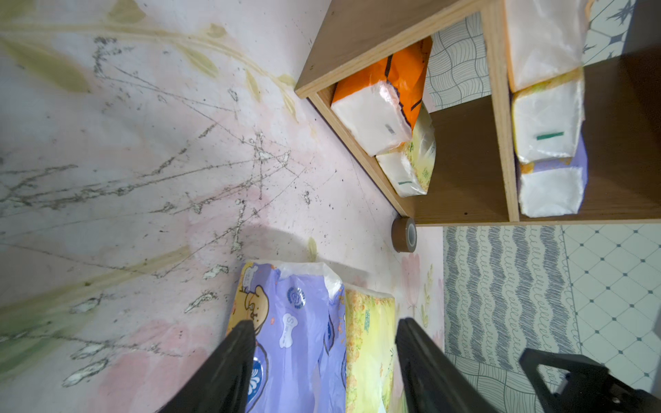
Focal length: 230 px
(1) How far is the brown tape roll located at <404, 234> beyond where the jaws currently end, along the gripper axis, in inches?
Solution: 10.3
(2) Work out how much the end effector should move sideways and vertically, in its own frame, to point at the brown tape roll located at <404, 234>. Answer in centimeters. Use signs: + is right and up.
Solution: [13.1, -13.4]
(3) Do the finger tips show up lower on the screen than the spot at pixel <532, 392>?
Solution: no
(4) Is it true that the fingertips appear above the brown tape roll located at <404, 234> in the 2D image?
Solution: no
